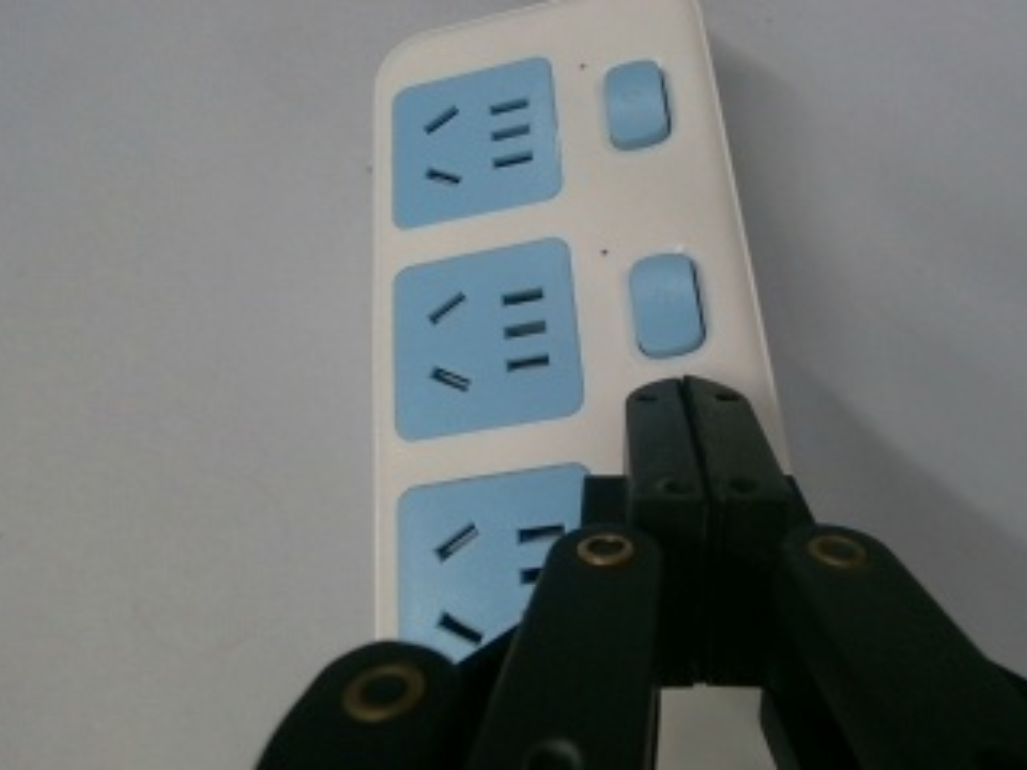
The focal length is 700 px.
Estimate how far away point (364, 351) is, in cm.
16.1
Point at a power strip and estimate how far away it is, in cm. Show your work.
Location: (566, 290)
Edge pixels: (377, 330), (762, 330)
Span in the image = 762 − 377 = 385 px
Physical span ≈ 6.9 cm
Depth = focal length × physical span / span in the image = 700 × 6.9 / 385 = 12.5 cm
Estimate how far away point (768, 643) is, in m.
0.074
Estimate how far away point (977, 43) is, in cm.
15.3
